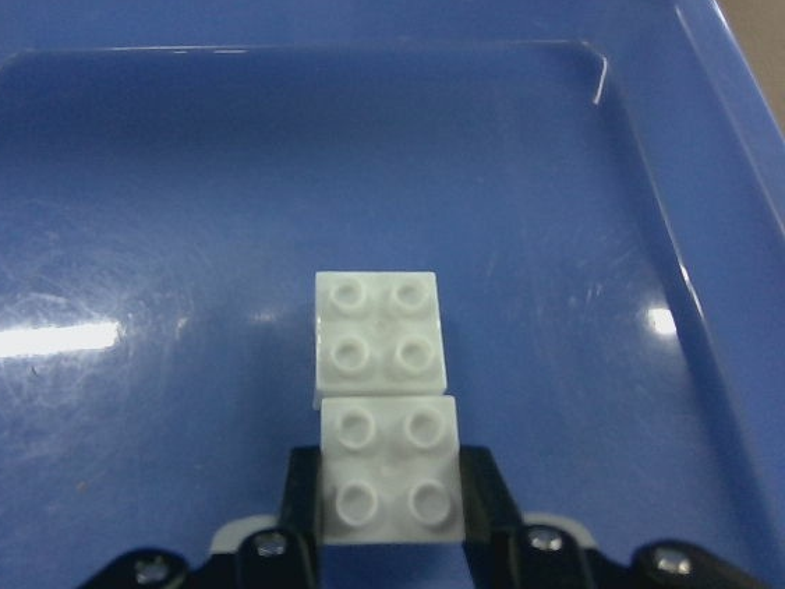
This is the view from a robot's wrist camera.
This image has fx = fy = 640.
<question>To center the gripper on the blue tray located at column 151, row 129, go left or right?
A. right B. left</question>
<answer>B.</answer>
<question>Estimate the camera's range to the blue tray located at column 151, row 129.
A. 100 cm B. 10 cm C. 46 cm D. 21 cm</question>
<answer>D.</answer>
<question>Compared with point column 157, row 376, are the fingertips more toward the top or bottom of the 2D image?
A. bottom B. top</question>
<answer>A.</answer>
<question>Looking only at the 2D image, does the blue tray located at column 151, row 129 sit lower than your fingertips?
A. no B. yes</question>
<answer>A.</answer>
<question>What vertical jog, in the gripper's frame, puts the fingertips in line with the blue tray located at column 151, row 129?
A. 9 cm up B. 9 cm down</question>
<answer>A.</answer>
